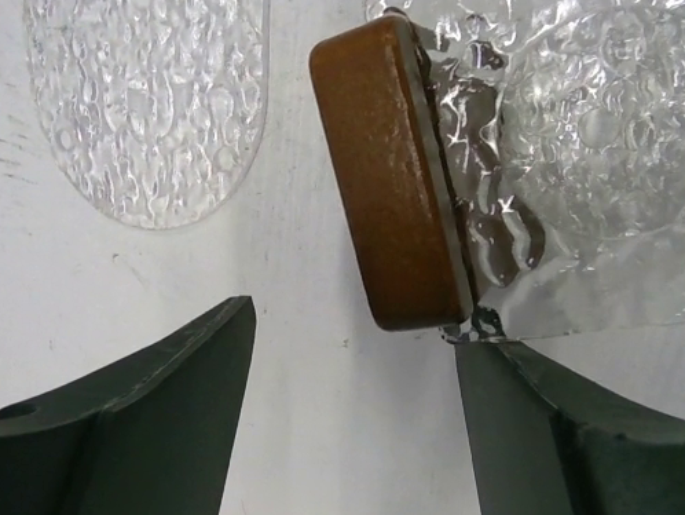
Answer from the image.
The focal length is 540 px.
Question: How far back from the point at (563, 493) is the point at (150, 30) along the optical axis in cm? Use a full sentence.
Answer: The difference in camera distance, the point at (150, 30) minus the point at (563, 493), is 14.0cm.

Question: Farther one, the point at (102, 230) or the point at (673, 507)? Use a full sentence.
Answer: Ranking the point at (102, 230) and the point at (673, 507) by depth, the farther comes out as the point at (102, 230).

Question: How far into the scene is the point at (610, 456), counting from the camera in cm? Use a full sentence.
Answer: The z-distance from the camera to the point at (610, 456) is 5.5cm.

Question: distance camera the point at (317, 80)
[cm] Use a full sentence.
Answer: The estimated depth of the point at (317, 80) from the camera is 10.2cm.

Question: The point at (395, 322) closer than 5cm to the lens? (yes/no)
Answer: no

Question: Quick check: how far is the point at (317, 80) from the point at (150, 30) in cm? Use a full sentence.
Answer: The 3D distance between the point at (317, 80) and the point at (150, 30) comes to 13.6cm.

